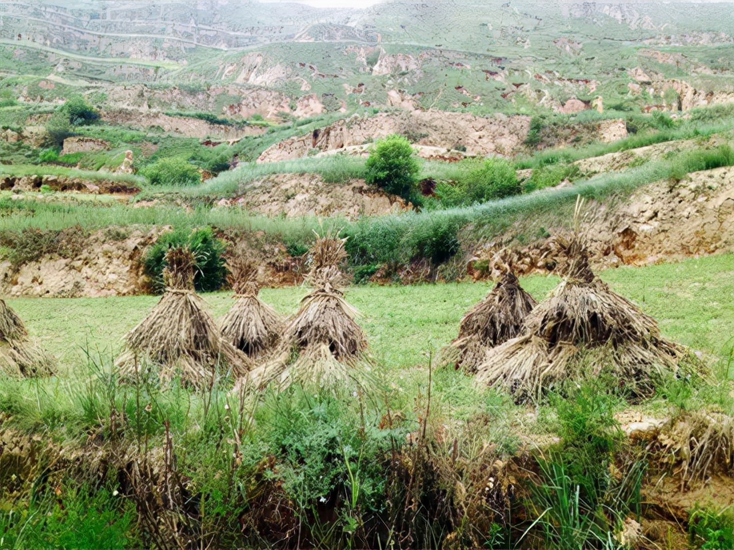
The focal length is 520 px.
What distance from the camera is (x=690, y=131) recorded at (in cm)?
2256

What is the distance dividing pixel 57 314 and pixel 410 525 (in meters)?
8.60

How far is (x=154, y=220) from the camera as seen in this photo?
1530 cm

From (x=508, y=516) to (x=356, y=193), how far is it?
2657 centimetres

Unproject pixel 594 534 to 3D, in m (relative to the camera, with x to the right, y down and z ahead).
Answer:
(1.48, 1.69, 3.37)

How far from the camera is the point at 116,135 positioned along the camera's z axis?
164ft

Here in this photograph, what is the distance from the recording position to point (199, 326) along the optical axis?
5613 mm

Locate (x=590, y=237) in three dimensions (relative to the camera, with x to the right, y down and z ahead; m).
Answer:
(6.17, -1.04, 14.30)

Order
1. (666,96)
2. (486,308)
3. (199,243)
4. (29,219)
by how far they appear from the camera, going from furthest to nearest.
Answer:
(666,96), (29,219), (199,243), (486,308)

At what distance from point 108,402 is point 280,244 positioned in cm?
1088

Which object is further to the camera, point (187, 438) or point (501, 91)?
point (501, 91)

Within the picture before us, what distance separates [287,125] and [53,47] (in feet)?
101

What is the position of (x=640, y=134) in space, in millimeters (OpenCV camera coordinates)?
(14831, -7605, 28078)

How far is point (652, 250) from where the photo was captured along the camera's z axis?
1330cm

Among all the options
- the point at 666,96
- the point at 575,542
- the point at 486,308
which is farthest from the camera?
the point at 666,96

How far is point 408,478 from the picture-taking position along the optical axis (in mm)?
3725

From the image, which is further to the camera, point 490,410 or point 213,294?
point 213,294

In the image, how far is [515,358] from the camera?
5.07 meters

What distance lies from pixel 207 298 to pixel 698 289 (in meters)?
9.07

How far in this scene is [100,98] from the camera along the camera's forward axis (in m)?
58.3

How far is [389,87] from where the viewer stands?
75250mm

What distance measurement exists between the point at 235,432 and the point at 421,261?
442 inches

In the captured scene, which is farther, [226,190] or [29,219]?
[226,190]
